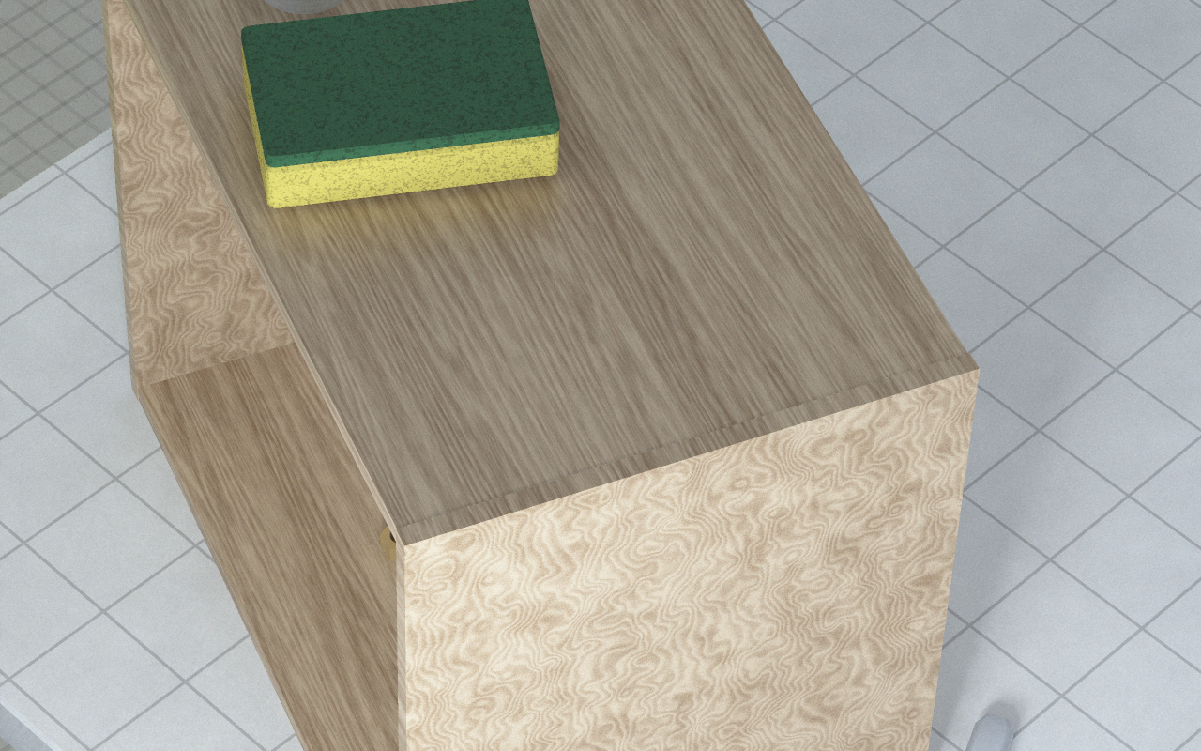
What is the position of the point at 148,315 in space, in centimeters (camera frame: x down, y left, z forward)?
(-2.6, 19.8, 197.0)

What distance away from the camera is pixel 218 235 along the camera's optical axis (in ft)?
6.40

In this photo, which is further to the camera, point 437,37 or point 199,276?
point 199,276

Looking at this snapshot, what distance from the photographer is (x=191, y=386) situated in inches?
78.85

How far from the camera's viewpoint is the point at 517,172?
1719mm

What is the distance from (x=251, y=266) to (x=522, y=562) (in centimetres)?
37.7

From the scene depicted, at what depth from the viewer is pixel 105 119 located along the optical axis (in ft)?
10.38

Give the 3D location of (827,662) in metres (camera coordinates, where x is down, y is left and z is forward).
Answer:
(0.113, -0.089, 1.766)

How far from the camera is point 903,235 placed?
6.849ft

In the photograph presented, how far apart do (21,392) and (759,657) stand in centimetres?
42.9

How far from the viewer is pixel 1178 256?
2.08 m

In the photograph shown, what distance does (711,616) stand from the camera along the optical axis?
171.1cm

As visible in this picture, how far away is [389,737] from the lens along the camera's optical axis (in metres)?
1.88

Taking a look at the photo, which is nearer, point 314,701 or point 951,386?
point 951,386

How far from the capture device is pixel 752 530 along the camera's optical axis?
5.517ft

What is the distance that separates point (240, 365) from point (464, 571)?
40.8 centimetres

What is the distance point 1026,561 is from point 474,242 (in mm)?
372

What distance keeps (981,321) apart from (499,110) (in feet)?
1.35

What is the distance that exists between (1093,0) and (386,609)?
51.6 cm

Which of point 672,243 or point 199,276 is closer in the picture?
point 672,243

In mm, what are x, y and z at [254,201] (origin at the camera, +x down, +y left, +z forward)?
(-66, 132, 1713)
